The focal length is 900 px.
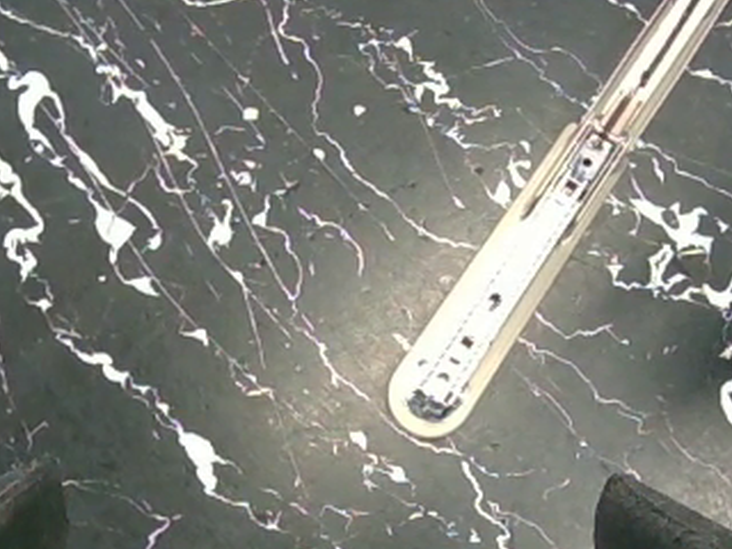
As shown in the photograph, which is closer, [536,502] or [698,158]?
[536,502]

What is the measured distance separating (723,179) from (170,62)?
253mm

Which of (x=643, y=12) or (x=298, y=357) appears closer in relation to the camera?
(x=298, y=357)

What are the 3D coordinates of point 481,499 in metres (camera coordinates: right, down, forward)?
(0.049, 0.096, 0.376)

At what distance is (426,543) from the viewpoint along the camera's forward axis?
37.2cm

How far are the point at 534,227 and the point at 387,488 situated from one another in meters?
0.130

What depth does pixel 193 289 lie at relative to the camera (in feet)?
1.299

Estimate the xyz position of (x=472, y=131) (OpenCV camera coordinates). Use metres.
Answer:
(0.047, -0.062, 0.411)

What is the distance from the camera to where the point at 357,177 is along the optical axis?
1.334 feet

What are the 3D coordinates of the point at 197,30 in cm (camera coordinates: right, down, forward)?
(-7.7, -11.0, 42.2)

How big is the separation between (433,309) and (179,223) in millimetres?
119

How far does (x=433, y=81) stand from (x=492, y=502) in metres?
0.188

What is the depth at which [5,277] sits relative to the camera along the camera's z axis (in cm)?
39.8

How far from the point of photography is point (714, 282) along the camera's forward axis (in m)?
0.395

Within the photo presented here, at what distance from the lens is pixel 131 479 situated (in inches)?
14.88

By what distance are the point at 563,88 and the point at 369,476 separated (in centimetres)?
19.3

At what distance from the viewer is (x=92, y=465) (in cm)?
37.9

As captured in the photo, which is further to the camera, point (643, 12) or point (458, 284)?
point (643, 12)

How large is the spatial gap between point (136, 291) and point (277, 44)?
129mm

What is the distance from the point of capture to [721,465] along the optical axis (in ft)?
1.241

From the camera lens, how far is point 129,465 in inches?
14.93
